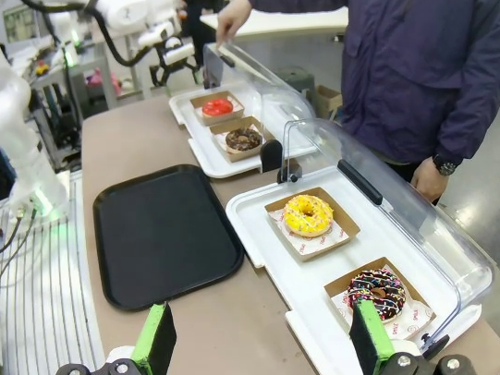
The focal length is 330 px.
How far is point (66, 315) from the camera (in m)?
0.614
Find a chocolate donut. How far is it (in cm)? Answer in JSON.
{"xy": [241, 139], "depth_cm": 81.3}
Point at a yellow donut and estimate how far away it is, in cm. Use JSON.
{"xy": [307, 213], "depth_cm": 63.6}
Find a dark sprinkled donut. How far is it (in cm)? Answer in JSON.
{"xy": [379, 285], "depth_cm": 50.2}
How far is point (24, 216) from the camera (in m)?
0.782
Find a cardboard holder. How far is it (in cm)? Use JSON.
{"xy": [342, 218], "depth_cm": 63.3}
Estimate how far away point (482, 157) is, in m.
2.114
